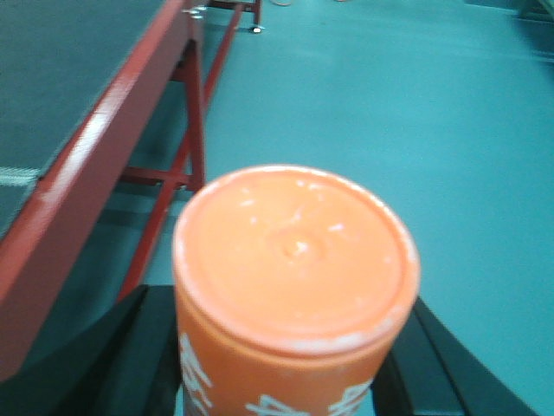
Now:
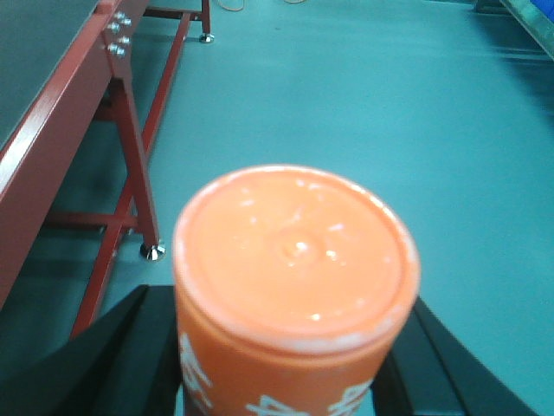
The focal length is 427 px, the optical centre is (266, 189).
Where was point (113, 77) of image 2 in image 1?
[189, 39]
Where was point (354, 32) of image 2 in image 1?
[396, 30]
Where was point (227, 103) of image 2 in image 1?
[271, 88]
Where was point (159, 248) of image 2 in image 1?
hidden
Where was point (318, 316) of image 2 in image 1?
moved
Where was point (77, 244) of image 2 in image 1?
[134, 197]
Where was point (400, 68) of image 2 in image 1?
[439, 66]
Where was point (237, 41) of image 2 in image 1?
[284, 33]
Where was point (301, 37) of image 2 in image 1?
[345, 33]
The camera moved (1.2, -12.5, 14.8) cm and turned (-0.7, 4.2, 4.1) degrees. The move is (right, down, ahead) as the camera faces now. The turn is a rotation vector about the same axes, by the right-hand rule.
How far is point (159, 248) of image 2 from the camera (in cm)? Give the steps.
Same point in image 1: hidden, so can't triangulate
Depth: about 134.9 cm
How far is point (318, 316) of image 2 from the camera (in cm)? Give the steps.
Same point in image 1: it moved, so can't triangulate
Depth: about 8.1 cm
